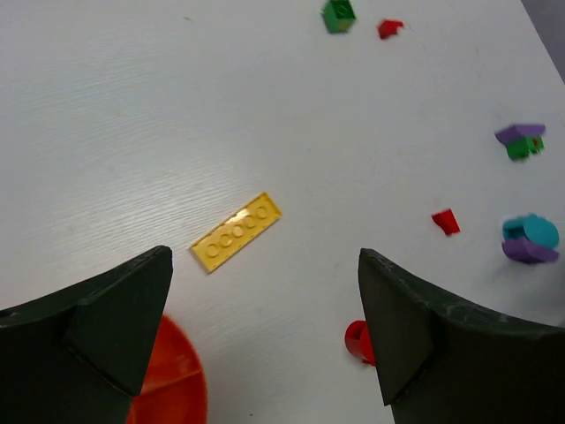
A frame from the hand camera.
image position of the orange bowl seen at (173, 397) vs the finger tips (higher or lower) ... Lower
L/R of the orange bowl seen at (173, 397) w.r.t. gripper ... Left
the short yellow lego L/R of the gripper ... Left
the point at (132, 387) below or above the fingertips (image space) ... Below
